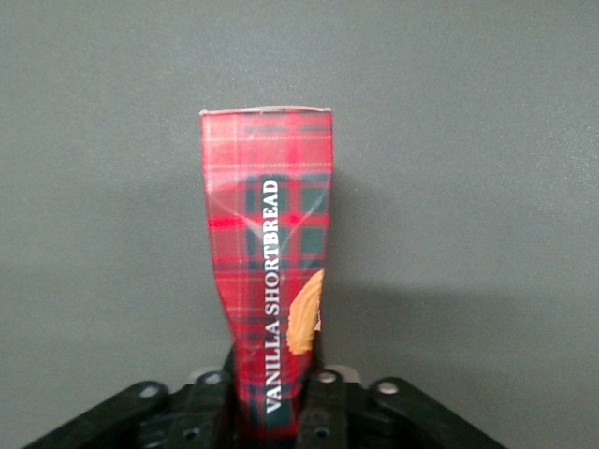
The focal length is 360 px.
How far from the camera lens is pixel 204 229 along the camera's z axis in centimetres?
21.2

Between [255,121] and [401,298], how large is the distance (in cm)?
14.6

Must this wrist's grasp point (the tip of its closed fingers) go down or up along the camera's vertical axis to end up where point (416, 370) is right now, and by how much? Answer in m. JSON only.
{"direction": "down", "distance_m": 0.031}

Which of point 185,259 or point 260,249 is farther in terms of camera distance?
point 185,259

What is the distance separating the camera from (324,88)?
20.8cm

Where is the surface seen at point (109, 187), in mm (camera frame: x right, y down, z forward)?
(-113, -25, 212)

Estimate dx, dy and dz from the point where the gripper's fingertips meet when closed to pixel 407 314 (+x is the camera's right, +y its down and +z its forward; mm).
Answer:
(74, -3, 48)

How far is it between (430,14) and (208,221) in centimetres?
18.5

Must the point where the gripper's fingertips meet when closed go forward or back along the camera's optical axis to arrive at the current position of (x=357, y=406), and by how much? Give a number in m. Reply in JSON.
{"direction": "back", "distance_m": 0.056}

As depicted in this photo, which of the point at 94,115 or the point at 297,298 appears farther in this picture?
the point at 94,115

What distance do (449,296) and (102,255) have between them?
0.673ft

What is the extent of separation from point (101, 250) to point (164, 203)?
0.153 feet

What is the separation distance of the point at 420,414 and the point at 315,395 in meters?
0.029

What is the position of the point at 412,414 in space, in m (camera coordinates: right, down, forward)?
(0.029, 0.049, 0.096)

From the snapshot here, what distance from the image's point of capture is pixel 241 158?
0.107 metres

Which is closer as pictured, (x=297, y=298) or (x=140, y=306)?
(x=297, y=298)

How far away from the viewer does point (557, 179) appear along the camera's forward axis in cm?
20.7

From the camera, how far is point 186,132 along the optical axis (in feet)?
0.689

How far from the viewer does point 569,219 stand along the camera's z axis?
208mm

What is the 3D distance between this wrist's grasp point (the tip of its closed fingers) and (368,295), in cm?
7.1

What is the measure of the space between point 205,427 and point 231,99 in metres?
0.174

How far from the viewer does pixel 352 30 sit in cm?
20.7

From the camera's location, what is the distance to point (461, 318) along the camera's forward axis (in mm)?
211

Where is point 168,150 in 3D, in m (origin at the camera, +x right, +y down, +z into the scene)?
(-0.078, -0.046, 0.211)

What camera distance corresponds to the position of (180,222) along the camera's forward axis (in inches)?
8.34
